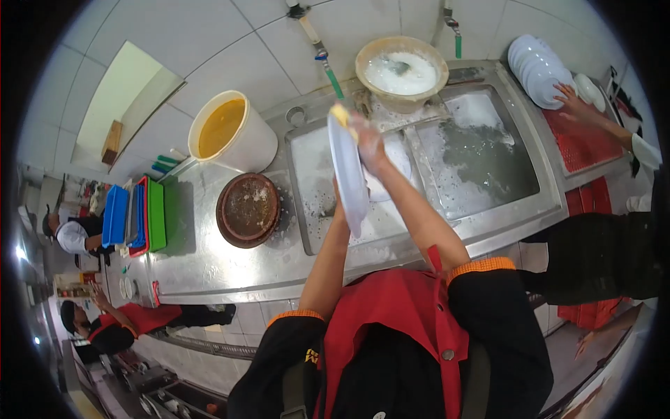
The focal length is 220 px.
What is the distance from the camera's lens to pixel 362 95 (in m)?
0.663

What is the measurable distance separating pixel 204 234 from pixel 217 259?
129 millimetres

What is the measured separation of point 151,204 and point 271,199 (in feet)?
2.481

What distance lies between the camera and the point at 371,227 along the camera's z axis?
2.273 feet

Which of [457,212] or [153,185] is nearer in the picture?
[457,212]

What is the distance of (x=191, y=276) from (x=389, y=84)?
108.5 cm

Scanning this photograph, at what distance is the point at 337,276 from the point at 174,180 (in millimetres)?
1004

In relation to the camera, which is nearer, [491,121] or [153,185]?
[491,121]

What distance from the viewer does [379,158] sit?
361 millimetres

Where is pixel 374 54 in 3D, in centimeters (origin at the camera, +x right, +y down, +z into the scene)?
(10.4, -49.6, 50.8)

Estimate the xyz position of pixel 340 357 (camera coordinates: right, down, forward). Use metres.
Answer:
(0.001, 0.172, 0.224)

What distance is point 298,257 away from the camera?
0.672 metres

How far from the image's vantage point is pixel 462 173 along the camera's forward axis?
0.660 meters

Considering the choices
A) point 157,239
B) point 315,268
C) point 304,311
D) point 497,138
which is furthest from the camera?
point 157,239

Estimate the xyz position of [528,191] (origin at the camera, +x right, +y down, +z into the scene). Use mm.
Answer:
(698, -98, 559)

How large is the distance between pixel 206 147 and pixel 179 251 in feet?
1.934

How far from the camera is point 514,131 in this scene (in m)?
0.580

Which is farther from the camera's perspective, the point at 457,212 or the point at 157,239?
the point at 157,239

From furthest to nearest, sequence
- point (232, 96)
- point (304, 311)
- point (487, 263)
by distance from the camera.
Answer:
point (232, 96) > point (304, 311) > point (487, 263)

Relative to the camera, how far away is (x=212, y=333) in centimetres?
169.5

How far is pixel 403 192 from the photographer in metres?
0.372

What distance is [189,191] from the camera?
2.713 feet

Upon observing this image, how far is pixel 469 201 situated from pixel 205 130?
92.3 cm
